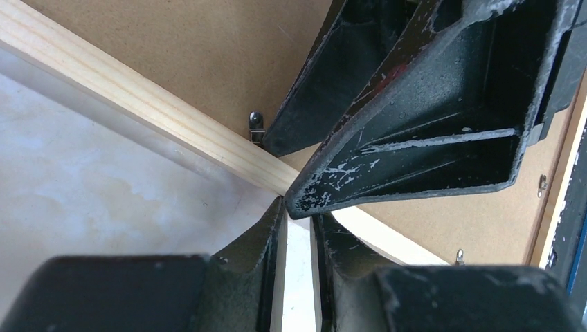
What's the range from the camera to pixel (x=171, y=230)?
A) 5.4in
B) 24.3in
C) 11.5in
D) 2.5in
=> A
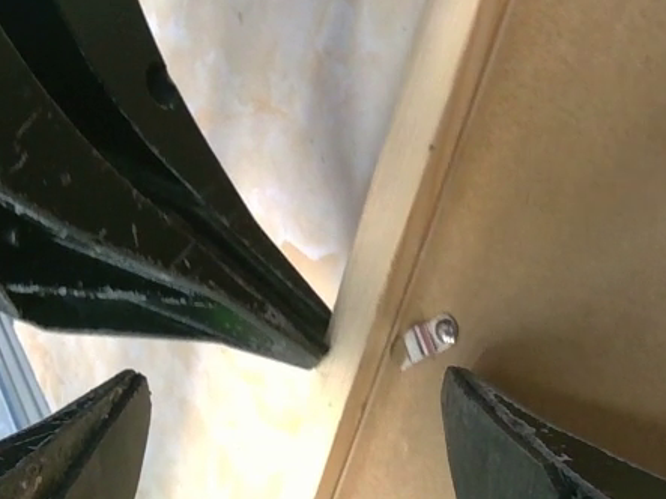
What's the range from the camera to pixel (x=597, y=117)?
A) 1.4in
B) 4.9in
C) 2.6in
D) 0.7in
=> B
